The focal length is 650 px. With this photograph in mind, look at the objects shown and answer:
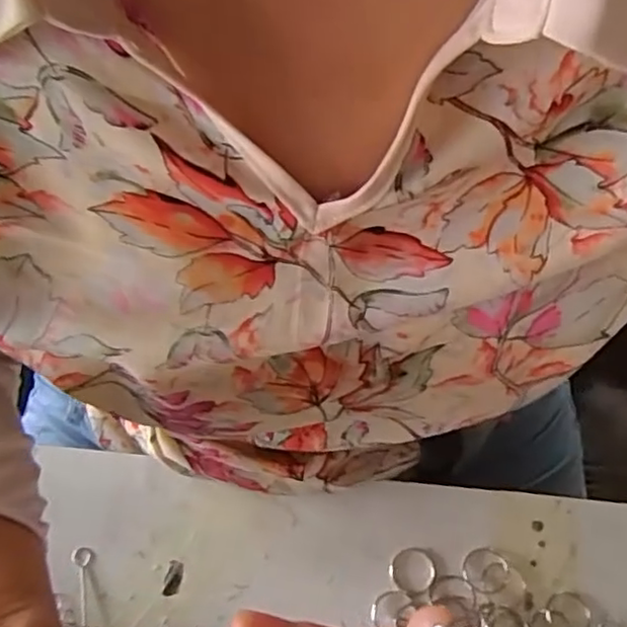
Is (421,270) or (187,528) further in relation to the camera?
(187,528)

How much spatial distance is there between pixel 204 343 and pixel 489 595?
241 mm

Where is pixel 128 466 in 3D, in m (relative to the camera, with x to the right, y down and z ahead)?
(-0.111, 0.092, 0.389)

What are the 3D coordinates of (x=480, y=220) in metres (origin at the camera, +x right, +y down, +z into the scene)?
(0.055, -0.031, 0.217)

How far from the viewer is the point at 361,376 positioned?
254mm

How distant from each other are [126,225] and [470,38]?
0.377 ft

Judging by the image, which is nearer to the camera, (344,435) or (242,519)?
(344,435)

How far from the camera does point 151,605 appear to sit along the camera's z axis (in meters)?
0.358

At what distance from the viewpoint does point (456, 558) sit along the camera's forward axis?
1.212 feet

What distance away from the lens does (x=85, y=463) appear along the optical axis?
0.380 meters

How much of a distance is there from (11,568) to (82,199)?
113 millimetres

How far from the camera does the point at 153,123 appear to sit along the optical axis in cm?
18.1

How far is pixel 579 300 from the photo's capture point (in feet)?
0.786

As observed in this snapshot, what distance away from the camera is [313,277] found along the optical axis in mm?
222

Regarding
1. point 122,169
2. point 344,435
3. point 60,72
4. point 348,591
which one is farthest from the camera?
point 348,591

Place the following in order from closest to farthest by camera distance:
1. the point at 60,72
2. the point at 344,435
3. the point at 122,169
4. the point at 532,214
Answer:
the point at 60,72 < the point at 122,169 < the point at 532,214 < the point at 344,435

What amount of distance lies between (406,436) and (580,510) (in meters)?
0.154

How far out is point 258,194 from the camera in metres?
0.195

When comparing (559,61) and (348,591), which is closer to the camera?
(559,61)

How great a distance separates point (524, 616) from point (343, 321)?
23.6cm

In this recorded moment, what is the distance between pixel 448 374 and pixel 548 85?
112 millimetres

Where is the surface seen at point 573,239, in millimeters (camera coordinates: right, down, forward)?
(83, -23, 209)

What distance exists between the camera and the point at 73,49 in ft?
0.550
